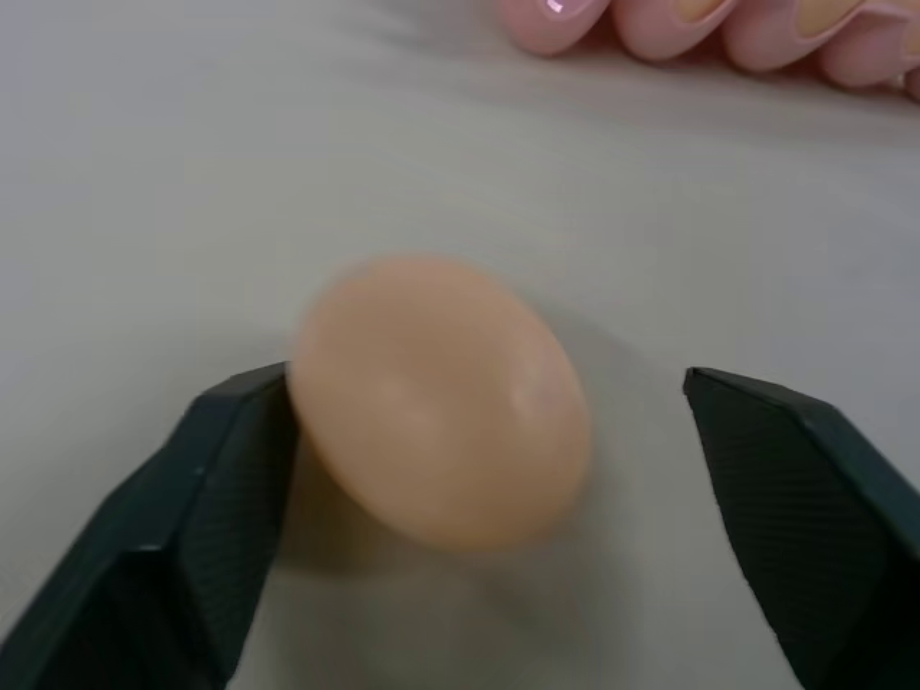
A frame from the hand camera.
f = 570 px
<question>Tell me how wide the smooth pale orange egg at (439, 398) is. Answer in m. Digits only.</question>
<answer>0.052</answer>
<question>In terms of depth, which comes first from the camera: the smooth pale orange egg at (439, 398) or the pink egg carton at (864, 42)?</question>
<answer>smooth pale orange egg</answer>
